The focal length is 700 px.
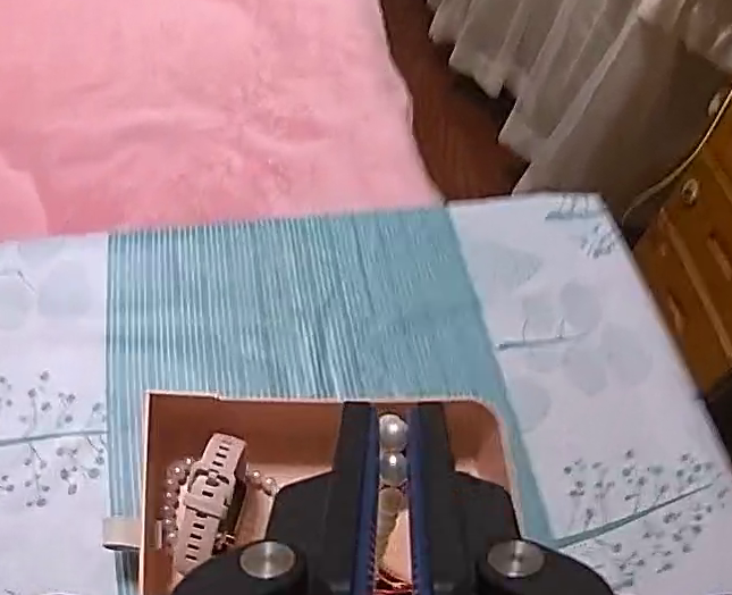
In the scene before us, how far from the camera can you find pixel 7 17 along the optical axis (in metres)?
0.720

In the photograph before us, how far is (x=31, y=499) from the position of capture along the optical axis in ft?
1.074

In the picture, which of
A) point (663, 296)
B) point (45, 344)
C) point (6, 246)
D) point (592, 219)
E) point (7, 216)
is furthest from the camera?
point (663, 296)

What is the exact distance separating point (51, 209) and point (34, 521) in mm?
351

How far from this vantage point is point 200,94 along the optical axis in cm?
69.0

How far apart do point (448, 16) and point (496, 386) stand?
136.8 centimetres

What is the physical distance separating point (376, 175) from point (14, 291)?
1.228ft

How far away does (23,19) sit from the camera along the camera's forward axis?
2.363 feet

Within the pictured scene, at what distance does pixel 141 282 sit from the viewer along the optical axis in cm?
41.4

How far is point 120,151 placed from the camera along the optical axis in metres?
0.631

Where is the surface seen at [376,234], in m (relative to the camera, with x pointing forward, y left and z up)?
(0.465, -0.007, 0.042)

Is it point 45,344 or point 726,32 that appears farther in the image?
point 726,32

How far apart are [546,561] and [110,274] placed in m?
0.384

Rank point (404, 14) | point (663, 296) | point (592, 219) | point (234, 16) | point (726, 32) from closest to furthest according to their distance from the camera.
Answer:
point (592, 219)
point (234, 16)
point (726, 32)
point (663, 296)
point (404, 14)

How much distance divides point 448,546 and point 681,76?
1.157 meters

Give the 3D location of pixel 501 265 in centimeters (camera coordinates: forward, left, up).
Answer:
(46.9, -9.2, 2.2)

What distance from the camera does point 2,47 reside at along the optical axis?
0.690m

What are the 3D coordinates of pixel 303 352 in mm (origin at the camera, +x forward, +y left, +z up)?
(408, 37, -32)

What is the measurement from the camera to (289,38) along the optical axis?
762mm

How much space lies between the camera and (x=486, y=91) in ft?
5.165

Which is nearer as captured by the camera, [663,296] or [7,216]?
[7,216]

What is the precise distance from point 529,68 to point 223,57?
86.5 centimetres

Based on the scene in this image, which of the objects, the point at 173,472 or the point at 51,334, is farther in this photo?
the point at 51,334
